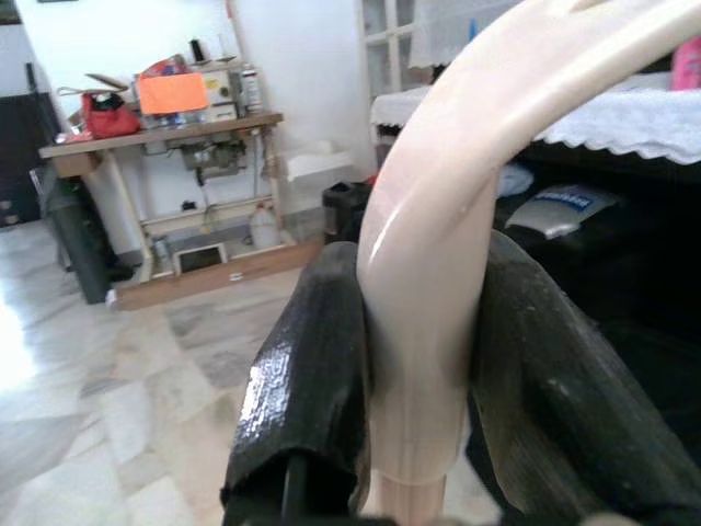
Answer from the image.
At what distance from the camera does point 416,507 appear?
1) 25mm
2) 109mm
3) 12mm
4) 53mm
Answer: 2
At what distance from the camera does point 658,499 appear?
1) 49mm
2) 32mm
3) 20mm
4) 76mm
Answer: 4
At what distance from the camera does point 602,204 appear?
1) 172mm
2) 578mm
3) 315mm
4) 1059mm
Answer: 4
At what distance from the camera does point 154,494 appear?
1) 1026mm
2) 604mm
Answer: 1
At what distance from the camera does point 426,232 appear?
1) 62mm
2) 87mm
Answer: 1
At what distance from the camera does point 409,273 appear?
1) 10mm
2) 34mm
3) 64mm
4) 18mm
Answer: 3
